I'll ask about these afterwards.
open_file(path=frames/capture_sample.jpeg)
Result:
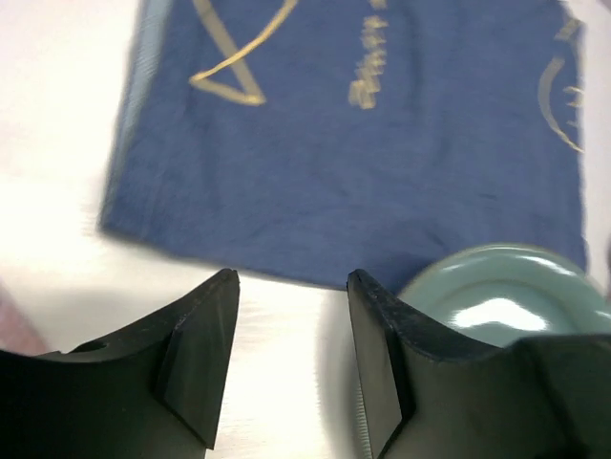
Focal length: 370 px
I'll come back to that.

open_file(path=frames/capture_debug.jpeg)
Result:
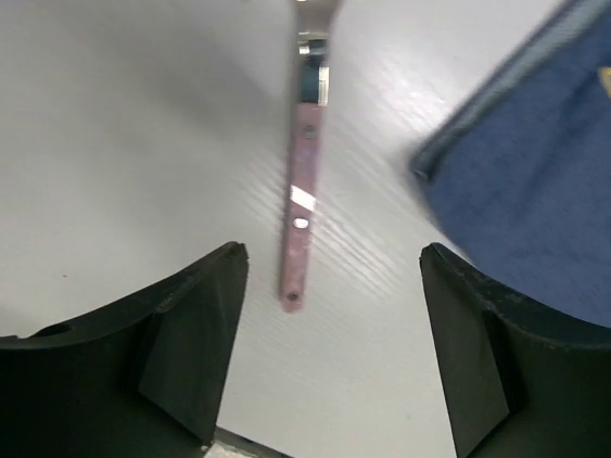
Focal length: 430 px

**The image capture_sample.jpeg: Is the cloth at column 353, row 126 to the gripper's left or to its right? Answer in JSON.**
{"result": "right"}

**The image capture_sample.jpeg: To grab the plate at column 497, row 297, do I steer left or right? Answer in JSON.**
{"result": "right"}

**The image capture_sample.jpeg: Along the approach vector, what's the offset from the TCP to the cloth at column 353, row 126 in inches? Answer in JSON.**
{"result_in": 6.8}

